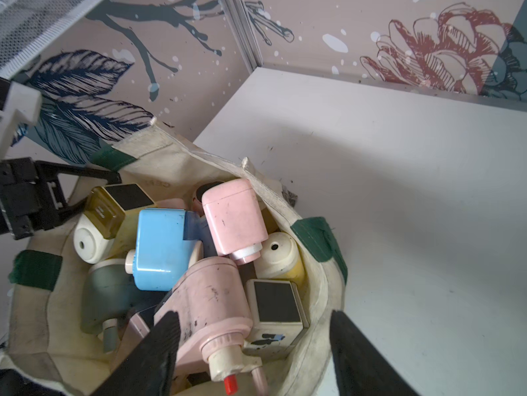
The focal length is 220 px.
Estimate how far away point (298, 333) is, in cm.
18.6
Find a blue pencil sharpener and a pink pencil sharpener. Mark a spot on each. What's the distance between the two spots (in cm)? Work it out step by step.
Blue pencil sharpener: pixel (169, 246), depth ≈ 23.1 cm
Pink pencil sharpener: pixel (230, 203), depth ≈ 19.3 cm
Offset across the image ≈ 8.1 cm
Depth offset = 23.1 - 19.3 = 3.8 cm
Straight-line distance = √(offset across the image² + depth offset²) = √(8.1² + 3.8²) = 8.9 cm
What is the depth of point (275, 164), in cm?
46.7
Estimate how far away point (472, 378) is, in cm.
23.3
